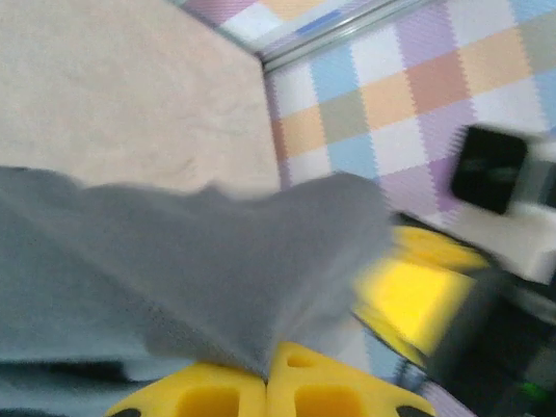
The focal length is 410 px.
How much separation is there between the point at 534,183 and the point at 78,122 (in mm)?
402

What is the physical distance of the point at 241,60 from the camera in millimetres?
742

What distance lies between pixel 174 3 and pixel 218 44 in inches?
3.69

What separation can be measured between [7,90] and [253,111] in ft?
1.415

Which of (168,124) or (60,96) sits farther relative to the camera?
(168,124)

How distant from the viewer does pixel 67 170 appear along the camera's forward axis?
0.391 m

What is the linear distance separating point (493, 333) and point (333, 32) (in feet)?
2.314

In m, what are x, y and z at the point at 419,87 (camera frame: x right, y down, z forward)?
(0.246, -0.211, 0.719)

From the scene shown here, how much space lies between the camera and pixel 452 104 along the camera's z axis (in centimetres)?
69.0

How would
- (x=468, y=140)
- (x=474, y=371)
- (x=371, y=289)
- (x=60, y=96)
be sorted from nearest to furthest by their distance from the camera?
(x=371, y=289)
(x=474, y=371)
(x=468, y=140)
(x=60, y=96)

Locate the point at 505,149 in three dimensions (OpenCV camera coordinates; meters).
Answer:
(0.112, -0.029, 0.204)

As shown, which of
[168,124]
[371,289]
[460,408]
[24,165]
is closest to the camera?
[371,289]

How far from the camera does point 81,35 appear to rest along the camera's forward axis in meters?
0.442

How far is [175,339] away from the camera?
8.4 centimetres

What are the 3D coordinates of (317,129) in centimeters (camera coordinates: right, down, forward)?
(7.8, -15.7, 81.5)

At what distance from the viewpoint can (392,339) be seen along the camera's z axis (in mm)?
165

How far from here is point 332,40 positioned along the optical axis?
78.2 centimetres

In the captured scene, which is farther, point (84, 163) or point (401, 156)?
point (401, 156)

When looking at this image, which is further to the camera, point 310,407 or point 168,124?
point 168,124

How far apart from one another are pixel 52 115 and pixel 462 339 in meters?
0.398

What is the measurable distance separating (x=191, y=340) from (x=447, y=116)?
2.315ft

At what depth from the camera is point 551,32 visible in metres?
0.624

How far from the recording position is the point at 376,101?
0.756 metres
